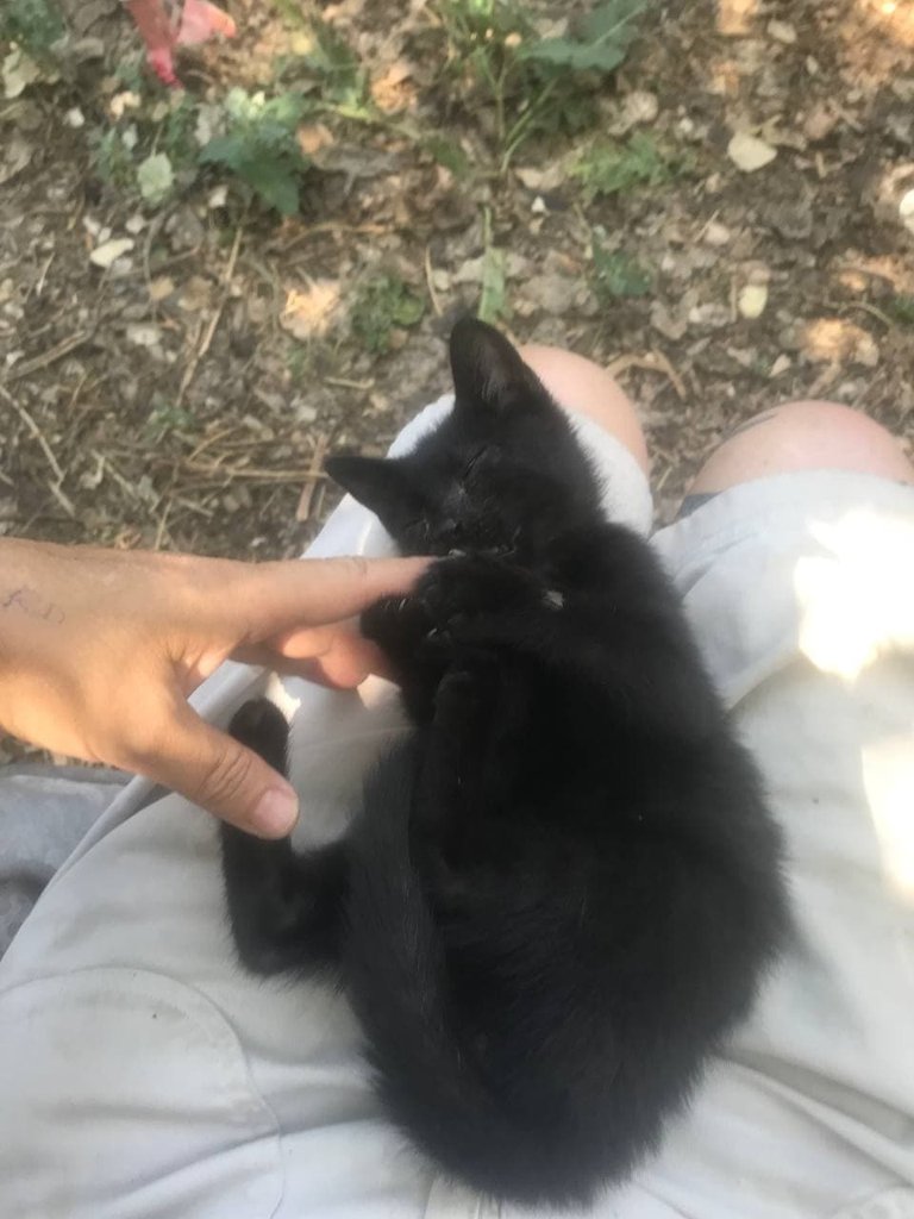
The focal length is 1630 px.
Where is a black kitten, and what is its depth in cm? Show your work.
Pixel: (529, 820)
Opposite edges: (487, 326), (553, 1205)
Span in pixels = √((553 − 487)² + (1205 − 326)²) = 881 px
Real span ≈ 29.0 cm
Distance from the camera = focal length × real span ÷ span in pixels = 1630 × 29.0 ÷ 881 = 53.7 cm
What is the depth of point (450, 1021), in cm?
51.5
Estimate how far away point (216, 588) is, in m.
0.49
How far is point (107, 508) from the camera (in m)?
0.79
